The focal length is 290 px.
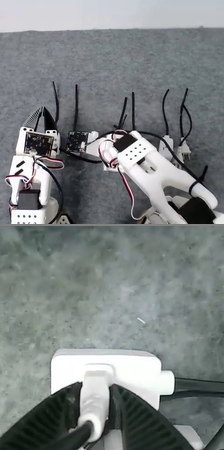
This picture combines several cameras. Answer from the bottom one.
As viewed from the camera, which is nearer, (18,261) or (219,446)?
(18,261)

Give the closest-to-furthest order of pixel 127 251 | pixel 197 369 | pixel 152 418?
1. pixel 152 418
2. pixel 127 251
3. pixel 197 369

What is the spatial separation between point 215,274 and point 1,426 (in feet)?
0.413

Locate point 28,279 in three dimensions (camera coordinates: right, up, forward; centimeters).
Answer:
(-3.6, 2.5, 12.2)

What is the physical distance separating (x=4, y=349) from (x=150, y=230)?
0.274 feet

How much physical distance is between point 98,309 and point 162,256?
0.037 metres

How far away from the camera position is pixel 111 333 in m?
0.134

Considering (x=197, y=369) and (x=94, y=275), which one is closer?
(x=94, y=275)

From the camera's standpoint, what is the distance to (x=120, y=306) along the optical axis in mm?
131

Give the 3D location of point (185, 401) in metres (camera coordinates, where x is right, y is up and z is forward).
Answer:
(0.038, -0.033, 0.150)

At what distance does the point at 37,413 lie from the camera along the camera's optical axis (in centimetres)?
10.0

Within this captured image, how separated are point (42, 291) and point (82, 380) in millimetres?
43

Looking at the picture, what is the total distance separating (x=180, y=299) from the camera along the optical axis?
133 mm

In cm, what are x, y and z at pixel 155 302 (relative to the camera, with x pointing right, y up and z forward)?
(2.0, 1.6, 13.2)

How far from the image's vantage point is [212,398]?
15.2cm

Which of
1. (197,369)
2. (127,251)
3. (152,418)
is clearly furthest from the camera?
(197,369)

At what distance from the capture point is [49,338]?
131mm

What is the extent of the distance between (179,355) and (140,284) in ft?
0.135

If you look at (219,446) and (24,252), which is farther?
(219,446)

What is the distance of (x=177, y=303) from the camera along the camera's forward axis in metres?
0.134

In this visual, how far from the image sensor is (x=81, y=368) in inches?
5.08

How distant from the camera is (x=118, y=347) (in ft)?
0.449

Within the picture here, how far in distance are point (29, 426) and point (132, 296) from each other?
7.0 centimetres
